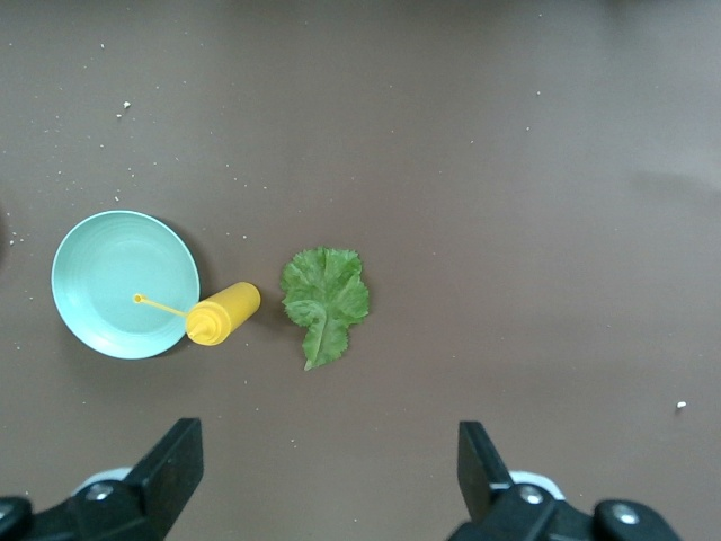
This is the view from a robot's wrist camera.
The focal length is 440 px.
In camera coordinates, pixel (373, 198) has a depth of 57.5 centimetres.
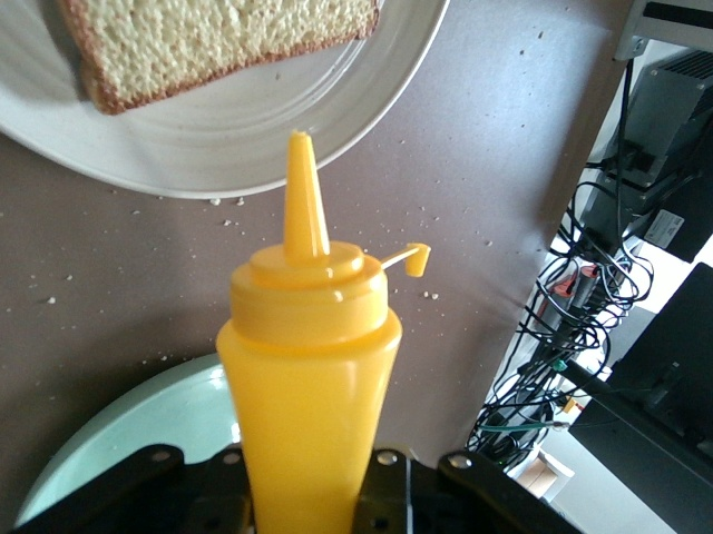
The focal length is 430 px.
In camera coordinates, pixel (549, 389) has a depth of 85.4 centimetres.
